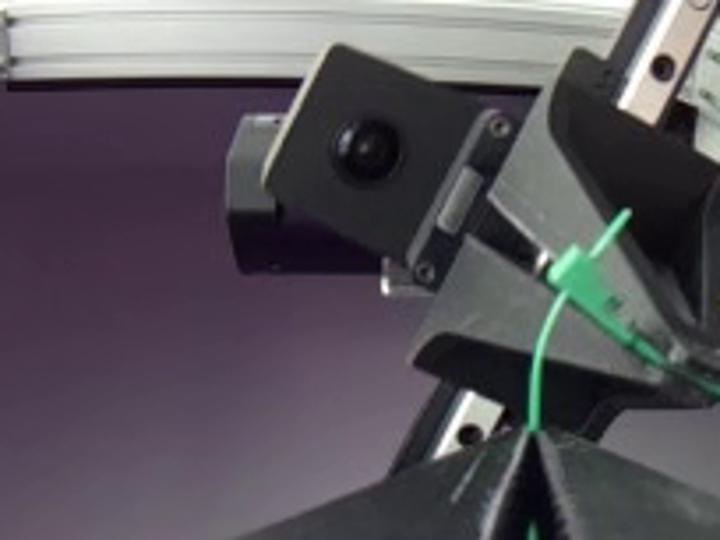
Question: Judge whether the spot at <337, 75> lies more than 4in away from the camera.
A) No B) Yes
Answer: B

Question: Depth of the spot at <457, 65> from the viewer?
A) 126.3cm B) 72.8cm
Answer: B

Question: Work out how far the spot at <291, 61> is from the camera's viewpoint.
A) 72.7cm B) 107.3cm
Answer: A

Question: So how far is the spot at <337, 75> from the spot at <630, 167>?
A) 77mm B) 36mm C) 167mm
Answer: A

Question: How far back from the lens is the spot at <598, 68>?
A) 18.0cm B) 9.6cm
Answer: A

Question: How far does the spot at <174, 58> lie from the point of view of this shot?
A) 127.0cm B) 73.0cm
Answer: B

